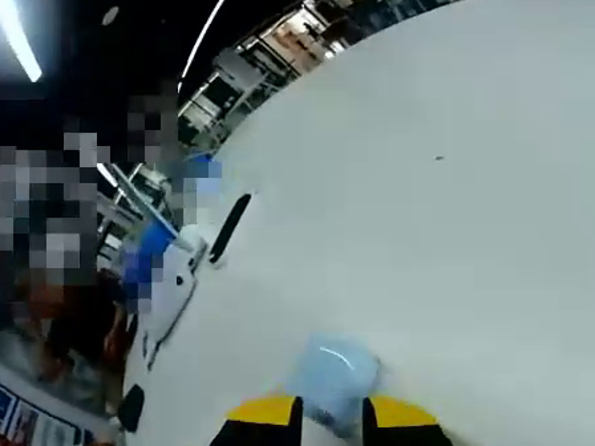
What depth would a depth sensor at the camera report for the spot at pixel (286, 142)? About 49.1 centimetres from the camera.
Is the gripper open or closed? The gripper looks slightly open, with a gap between its fingers.
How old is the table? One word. Unknown
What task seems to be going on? Picking up or placing a pale blue object
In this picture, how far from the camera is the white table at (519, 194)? The depth is 12.0 centimetres.
